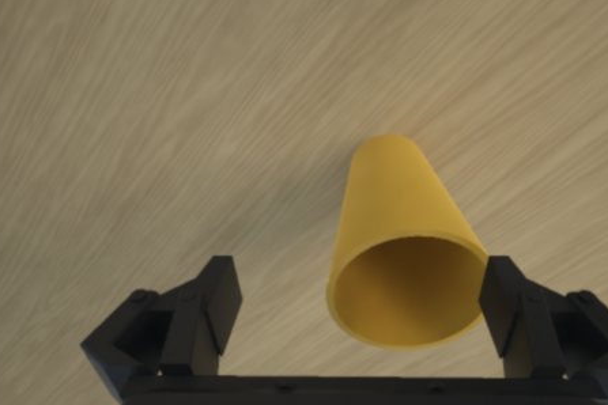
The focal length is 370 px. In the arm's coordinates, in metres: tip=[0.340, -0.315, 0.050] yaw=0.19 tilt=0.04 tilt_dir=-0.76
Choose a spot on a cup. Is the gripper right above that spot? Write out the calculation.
Cup: pixel (407, 271)
Where the gripper would land: (357, 213)
Offset right in the image ≈ 0.028 m
Offset up in the image ≈ -0.047 m
Image right, in the arm's axes = (cos(yaw), sin(yaw)) = (cos(0.19), sin(0.19)) = (0.982, 0.189)
Image up, in the arm's axes = (-sin(yaw), cos(yaw)) = (-0.189, 0.982)
Move = offset right · image right + offset up · image up = 0.028 · (0.982, 0.189) + (-0.047) · (-0.189, 0.982) = (0.036, -0.041) m
New position = tip + move = (0.340, -0.315) + (0.036, -0.041) = (0.376, -0.356) m
Distance to move = √(0.036² + (-0.041)²) = 0.055 m
Lined up (within 0.02 m)? 0.055 ≥ 0.02, so no
